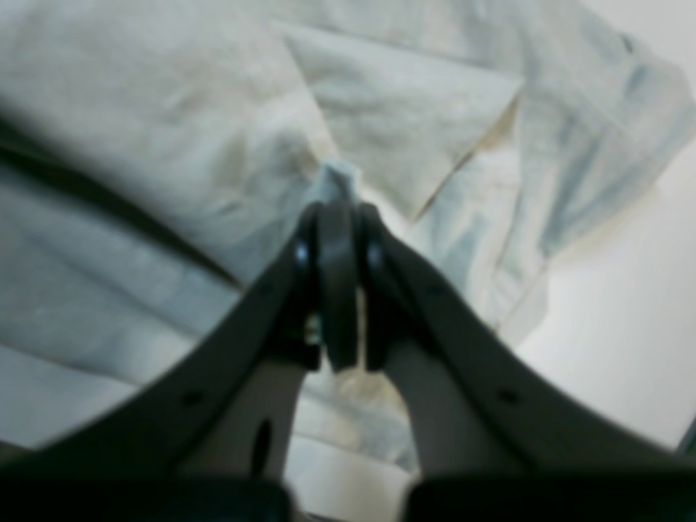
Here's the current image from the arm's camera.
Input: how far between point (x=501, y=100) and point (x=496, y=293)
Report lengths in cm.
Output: approx 6.9 centimeters
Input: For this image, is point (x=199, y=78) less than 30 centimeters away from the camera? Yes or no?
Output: yes
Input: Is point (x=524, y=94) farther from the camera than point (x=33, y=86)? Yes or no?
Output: yes
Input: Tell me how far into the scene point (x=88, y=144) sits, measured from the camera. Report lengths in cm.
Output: Depth: 11.3 centimeters.
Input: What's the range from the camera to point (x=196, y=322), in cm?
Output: About 13.2 centimeters.
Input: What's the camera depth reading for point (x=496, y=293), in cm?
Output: It's roughly 14.9 centimeters from the lens.
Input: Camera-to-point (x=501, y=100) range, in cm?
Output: 13.5 centimeters or so.
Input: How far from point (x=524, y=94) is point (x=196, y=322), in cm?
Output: Around 13.8 centimeters, point to point.
